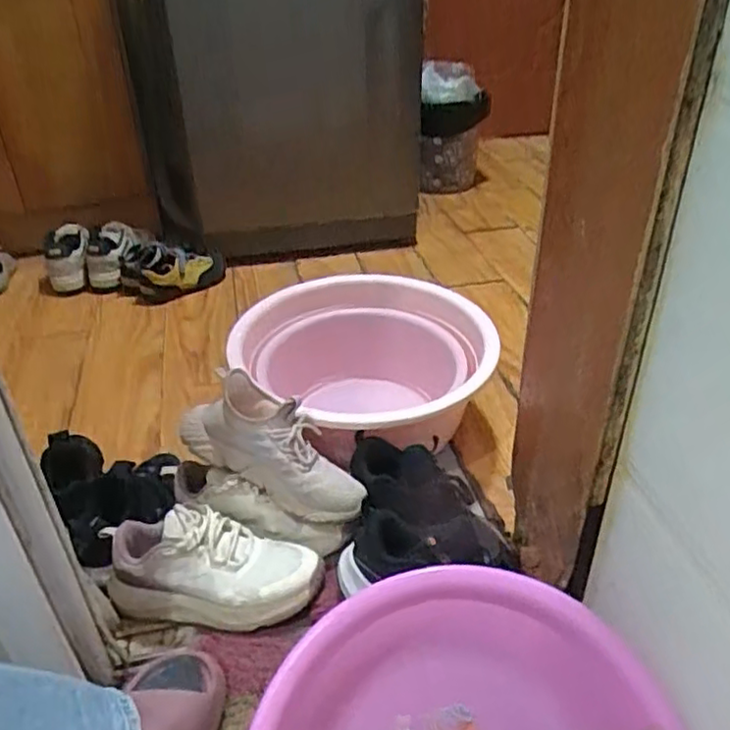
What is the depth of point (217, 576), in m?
0.738
